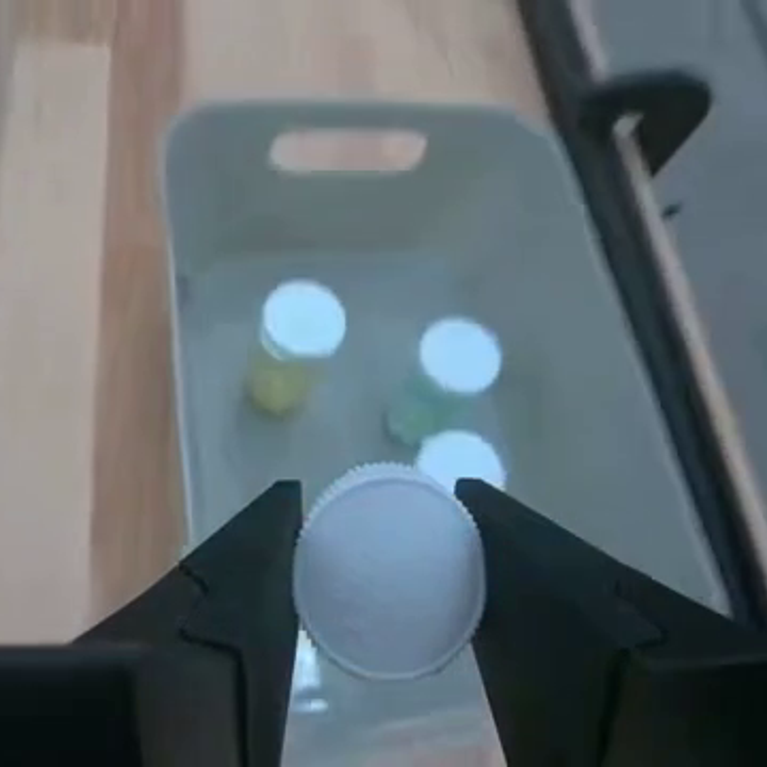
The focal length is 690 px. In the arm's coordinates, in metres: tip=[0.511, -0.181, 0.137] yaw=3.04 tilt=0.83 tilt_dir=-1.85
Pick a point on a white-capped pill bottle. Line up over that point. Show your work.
White-capped pill bottle: at (390, 574)
Spot straight below the gripper: (378, 503)
Error right in the image ≈ -0.005 m
Error up in the image ≈ -0.015 m
Image right, in the arm's axes = (cos(yaw), sin(yaw)) = (cos(3.04), sin(3.04)) = (-0.995, 0.101)
Image up, in the arm's axes = (-sin(yaw), cos(yaw)) = (-0.101, -0.995)
Move = error right * image right + error up * image up = -0.005 * (-0.995, 0.101) + (-0.015) * (-0.101, -0.995) = (0.006, 0.014) m
Goal = tip + move = (0.511, -0.181) + (0.006, 0.014) = (0.517, -0.167) m
Length of the move = sqrt(0.006^2 + 0.014^2) = 0.015 m
Lined up before moving (within 0.02 m)? 0.015 < 0.02, so yes
